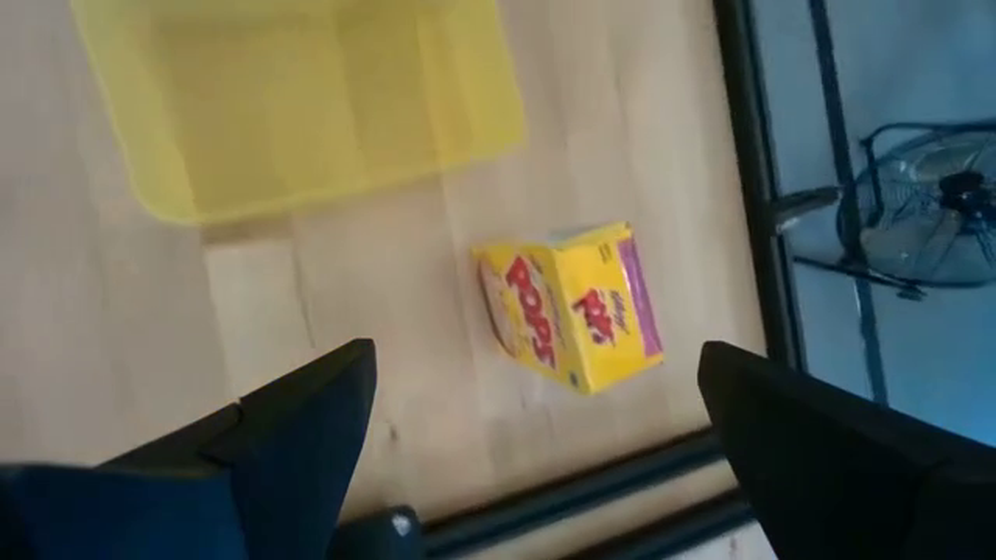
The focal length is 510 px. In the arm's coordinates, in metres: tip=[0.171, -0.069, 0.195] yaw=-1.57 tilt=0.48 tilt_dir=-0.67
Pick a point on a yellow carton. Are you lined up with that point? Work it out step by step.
Yellow carton: pixel (565, 287)
Spot straight below the gripper: (403, 310)
Error right in the image ~ 0.051 m
Error up in the image ~ 0.016 m
Image right, in the arm's axes = (cos(yaw), sin(yaw)) = (cos(-1.57), sin(-1.57)) = (0.001, -1.000)
Image up, in the arm's axes = (-sin(yaw), cos(yaw)) = (1.000, 0.001)
Move = error right * image right + error up * image up = 0.051 * (0.001, -1.000) + 0.016 * (1.000, 0.001) = (0.016, -0.051) m
New position = tip + move = (0.171, -0.069) + (0.016, -0.051) = (0.187, -0.120) m
Distance to move = sqrt(0.016**2 + (-0.051)**2) = 0.053 m
Lined up (within 0.02 m)? 0.053 >= 0.02, so no
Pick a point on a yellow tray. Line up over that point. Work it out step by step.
Yellow tray: pixel (291, 101)
Spot straight below the gripper: (403, 310)
Error right in the image ~ -0.067 m
Error up in the image ~ 0.122 m
Image right, in the arm's axes = (cos(yaw), sin(yaw)) = (cos(-1.57), sin(-1.57)) = (0.001, -1.000)
Image up, in the arm's axes = (-sin(yaw), cos(yaw)) = (1.000, 0.001)
Move = error right * image right + error up * image up = -0.067 * (0.001, -1.000) + 0.122 * (1.000, 0.001) = (0.122, 0.067) m
New position = tip + move = (0.171, -0.069) + (0.122, 0.067) = (0.293, -0.002) m
Distance to move = sqrt(0.122**2 + 0.067**2) = 0.139 m
Lined up already (within 0.02 m)? 0.139 >= 0.02, so no
